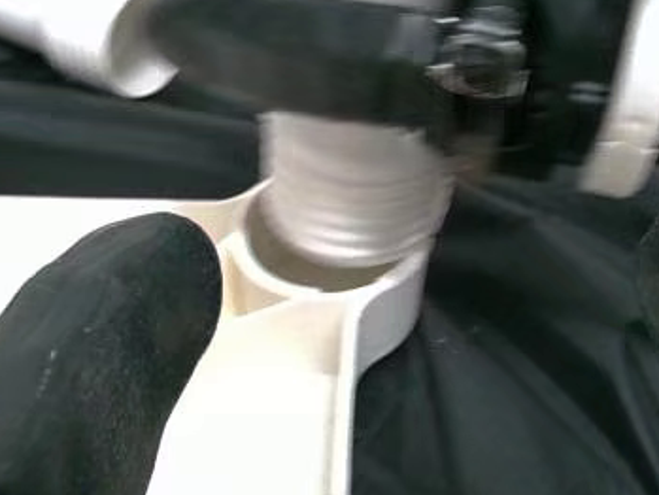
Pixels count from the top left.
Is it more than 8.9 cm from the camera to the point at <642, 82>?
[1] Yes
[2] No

1

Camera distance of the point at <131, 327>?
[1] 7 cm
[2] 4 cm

1

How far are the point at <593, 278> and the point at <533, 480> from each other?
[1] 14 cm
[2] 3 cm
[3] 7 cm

3

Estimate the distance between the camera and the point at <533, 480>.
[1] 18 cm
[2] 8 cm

1

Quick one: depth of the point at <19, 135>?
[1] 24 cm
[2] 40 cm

1

